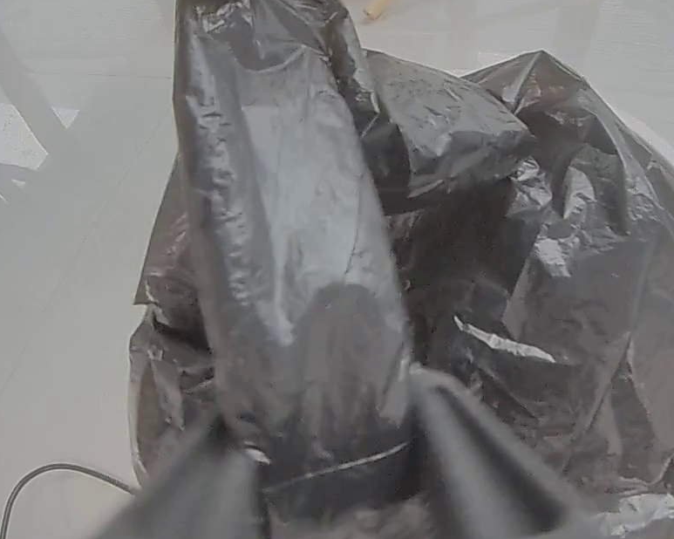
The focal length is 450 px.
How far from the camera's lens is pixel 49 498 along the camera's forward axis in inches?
14.63

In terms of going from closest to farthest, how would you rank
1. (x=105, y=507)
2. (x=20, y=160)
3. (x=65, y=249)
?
(x=105, y=507) → (x=65, y=249) → (x=20, y=160)

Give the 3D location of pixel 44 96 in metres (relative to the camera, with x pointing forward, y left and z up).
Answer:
(0.670, 0.522, 0.277)

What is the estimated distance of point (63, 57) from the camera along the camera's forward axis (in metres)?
0.73

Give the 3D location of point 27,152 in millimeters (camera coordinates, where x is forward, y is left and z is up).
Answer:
(603, 484, 157)

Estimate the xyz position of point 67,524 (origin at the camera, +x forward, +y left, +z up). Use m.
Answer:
(0.361, 0.235, -0.241)

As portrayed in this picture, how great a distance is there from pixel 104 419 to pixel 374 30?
0.65 meters

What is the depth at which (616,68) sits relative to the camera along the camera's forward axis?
0.56m

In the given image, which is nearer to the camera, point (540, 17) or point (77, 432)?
point (77, 432)

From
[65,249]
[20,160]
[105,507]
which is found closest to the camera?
[105,507]

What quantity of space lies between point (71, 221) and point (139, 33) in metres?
0.43

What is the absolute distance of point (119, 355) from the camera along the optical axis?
1.453 feet

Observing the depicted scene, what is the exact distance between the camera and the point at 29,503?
1.211 feet

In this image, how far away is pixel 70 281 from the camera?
0.48 meters

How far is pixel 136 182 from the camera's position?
54.8 cm

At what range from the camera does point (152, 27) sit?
2.418ft

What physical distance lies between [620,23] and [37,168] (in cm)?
96.9

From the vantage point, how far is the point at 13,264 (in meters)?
0.50

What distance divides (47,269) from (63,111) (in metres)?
0.31

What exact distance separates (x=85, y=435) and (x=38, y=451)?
0.178 ft

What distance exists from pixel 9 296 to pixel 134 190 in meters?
0.20

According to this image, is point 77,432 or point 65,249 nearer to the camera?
point 77,432

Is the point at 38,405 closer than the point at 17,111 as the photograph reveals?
Yes
